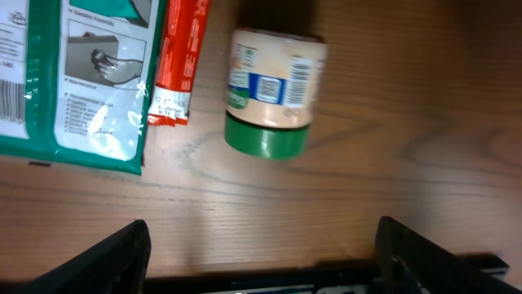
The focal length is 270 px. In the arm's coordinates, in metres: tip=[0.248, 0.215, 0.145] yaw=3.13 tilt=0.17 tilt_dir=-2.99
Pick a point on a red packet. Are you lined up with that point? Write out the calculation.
Red packet: pixel (167, 95)
Spot straight below the gripper: (234, 138)
Error right in the image ~ -0.049 m
Error up in the image ~ 0.024 m
Image right, in the arm's axes = (cos(yaw), sin(yaw)) = (cos(3.13), sin(3.13)) = (-1.000, 0.012)
Image up, in the arm's axes = (-sin(yaw), cos(yaw)) = (-0.012, -1.000)
Move = error right * image right + error up * image up = -0.049 * (-1.000, 0.012) + 0.024 * (-0.012, -1.000) = (0.049, -0.025) m
Target = tip + move = (0.248, 0.215) + (0.049, -0.025) = (0.297, 0.190) m
Distance to move = sqrt(0.049**2 + (-0.025)**2) = 0.055 m
Lined up (within 0.02 m)? 0.055 >= 0.02, so no
